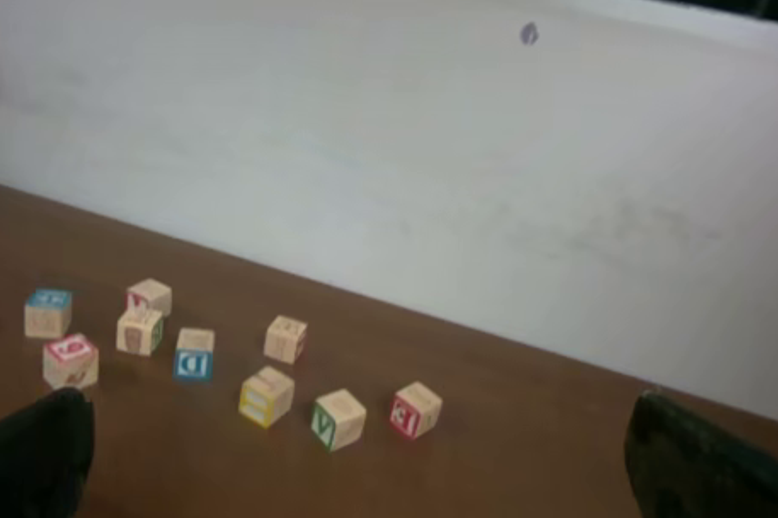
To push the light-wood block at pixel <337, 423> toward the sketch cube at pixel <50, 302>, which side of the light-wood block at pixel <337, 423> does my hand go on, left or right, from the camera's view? right
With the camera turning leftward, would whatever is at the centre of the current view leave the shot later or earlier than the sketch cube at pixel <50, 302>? earlier
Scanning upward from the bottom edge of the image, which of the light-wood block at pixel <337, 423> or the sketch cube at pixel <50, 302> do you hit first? the light-wood block
